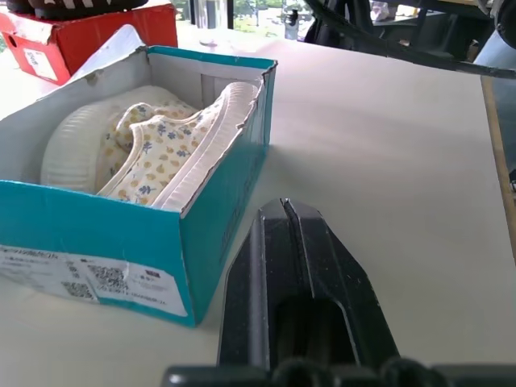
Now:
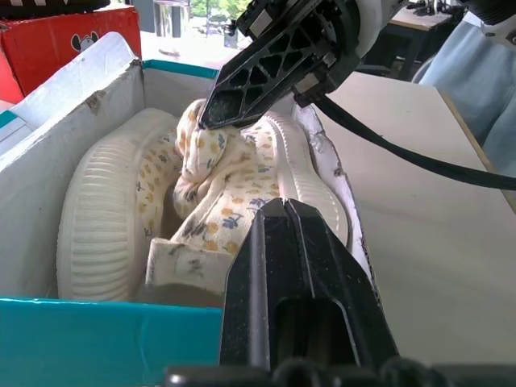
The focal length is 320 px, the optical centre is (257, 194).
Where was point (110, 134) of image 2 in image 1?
[103, 102]
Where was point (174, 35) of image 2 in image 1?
[209, 27]
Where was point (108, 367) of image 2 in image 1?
[45, 238]
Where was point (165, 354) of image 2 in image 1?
[75, 231]
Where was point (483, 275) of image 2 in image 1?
[436, 247]
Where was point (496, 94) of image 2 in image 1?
out of view
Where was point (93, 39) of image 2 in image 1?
hidden
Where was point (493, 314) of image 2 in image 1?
[429, 279]
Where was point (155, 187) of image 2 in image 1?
[126, 142]
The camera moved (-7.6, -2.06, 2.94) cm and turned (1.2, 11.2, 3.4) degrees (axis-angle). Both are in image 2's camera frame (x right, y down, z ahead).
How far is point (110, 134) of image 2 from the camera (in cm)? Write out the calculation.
In image 1: (103, 102)
Lens distortion: small
Corrected for the turn = (103, 102) rotated by (-1.2, -11.2, -3.4) degrees = (12, 110)
Parallax in x = 12 - 110 = -98 px
Pixels from centre = 12 - 257 = -245 px
Depth = (focal length * move right - pixels from centre * move ahead) / parallax = (320 * (-7.6) - (-245) * 2.94) / (-98) = (-2432 - (-720.3)) / (-98) = -1711.7 / (-98) = 17.5 cm
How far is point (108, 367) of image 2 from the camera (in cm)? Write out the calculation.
In image 1: (45, 238)
Lens distortion: small
Corrected for the turn = (45, 238) rotated by (-1.2, -11.2, -3.4) degrees = (-57, 270)
Parallax in x = -57 - 108 = -165 px
Pixels from centre = -57 - 257 = -314 px
Depth = (focal length * move right - pixels from centre * move ahead) / parallax = (320 * (-7.6) - (-314) * 2.94) / (-165) = (-2432 - (-923.16)) / (-165) = -1508.84 / (-165) = 9.1 cm
